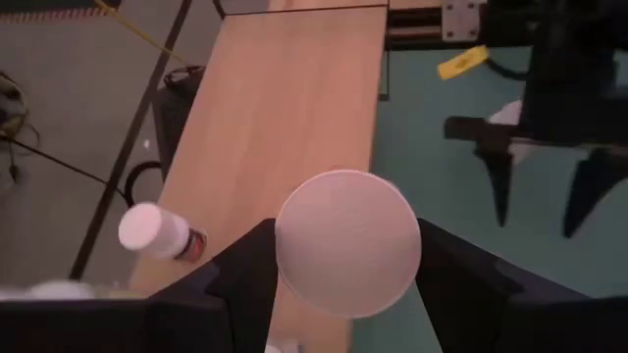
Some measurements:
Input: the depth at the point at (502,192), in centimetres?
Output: roughly 29.4 centimetres
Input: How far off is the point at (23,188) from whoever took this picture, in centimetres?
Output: roughly 168.0 centimetres
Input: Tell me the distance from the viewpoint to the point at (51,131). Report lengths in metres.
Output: roughly 1.806 metres
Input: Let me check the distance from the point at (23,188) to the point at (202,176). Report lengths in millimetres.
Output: roughly 2004 millimetres
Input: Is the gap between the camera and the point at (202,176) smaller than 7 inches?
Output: no
